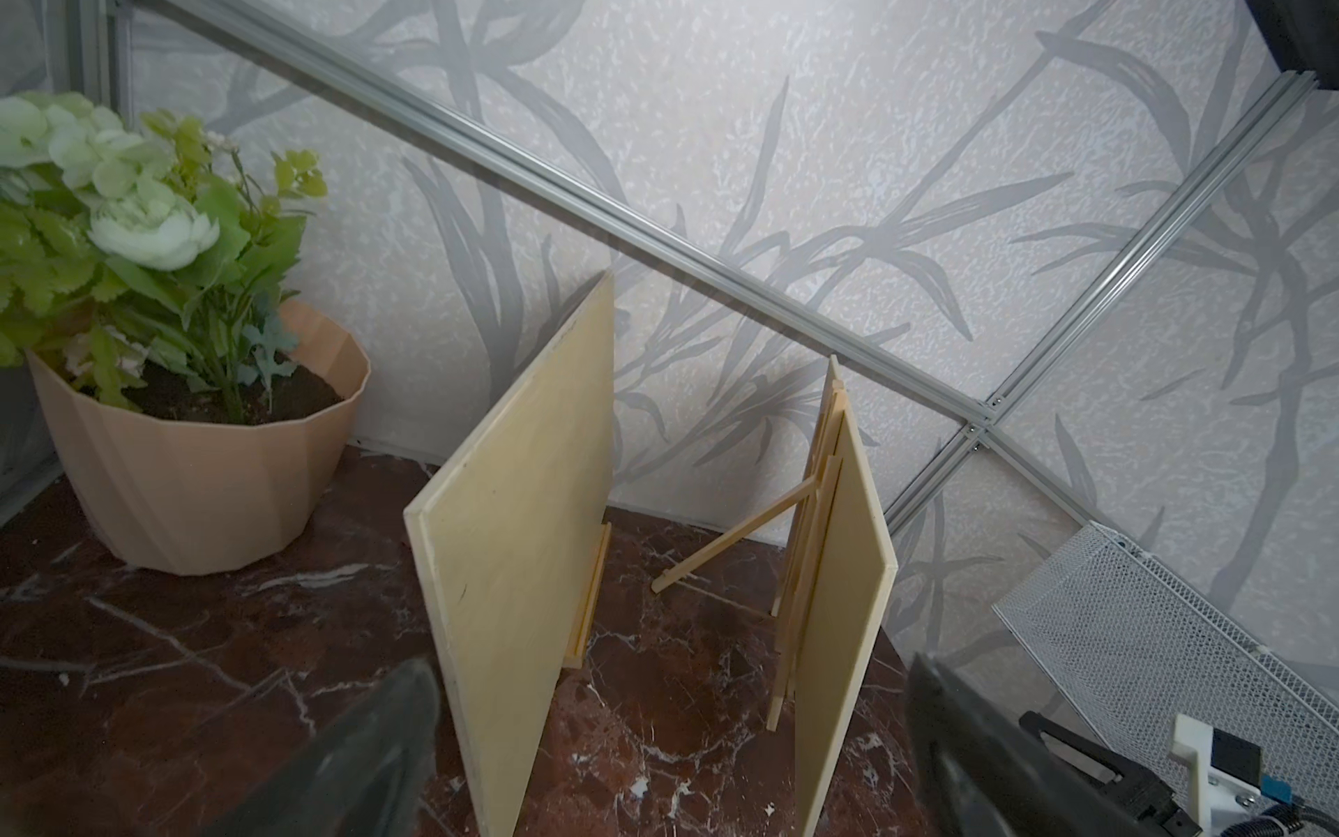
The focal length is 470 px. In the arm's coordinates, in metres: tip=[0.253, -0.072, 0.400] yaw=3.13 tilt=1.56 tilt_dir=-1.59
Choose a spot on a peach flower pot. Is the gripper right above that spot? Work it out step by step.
Peach flower pot: at (197, 495)
Spot straight below the gripper: below the picture
Gap right in the picture ≈ -0.248 m
Gap up in the picture ≈ 0.221 m
Picture right, in the arm's axes = (cos(yaw), sin(yaw)) = (cos(3.13), sin(3.13)) = (-1.000, 0.012)
Picture up, in the arm's axes = (-sin(yaw), cos(yaw)) = (-0.012, -1.000)
Move = gap right × picture right + gap up × picture up = -0.248 × (-1.000, 0.012) + 0.221 × (-0.012, -1.000) = (0.245, -0.224) m
New position = tip + move = (0.253, -0.072) + (0.245, -0.224) = (0.498, -0.296) m
Distance to move = √(0.245² + (-0.224)²) = 0.332 m
Lined up (within 0.02 m)? 0.332 ≥ 0.02, so no
